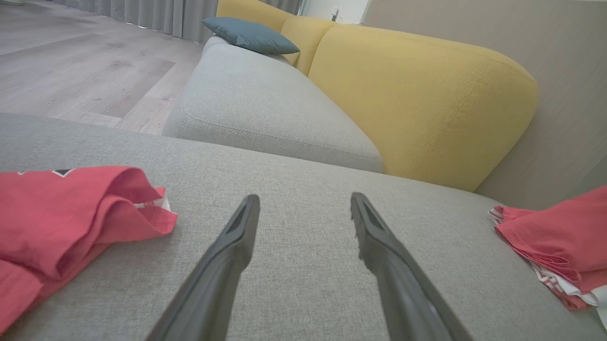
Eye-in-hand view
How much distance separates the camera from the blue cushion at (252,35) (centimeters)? Around 137.3 centimeters.
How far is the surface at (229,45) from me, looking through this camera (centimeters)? Around 124.5 centimeters.
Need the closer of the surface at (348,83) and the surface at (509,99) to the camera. The surface at (509,99).
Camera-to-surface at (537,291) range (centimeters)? Around 27.2 centimeters.
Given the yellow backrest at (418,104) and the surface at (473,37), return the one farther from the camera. The surface at (473,37).
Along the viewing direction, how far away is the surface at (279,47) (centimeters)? Around 149.5 centimeters.
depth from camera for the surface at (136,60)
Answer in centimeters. Around 162.9 centimeters.
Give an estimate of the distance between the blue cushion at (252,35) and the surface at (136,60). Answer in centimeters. Around 93.9 centimeters.
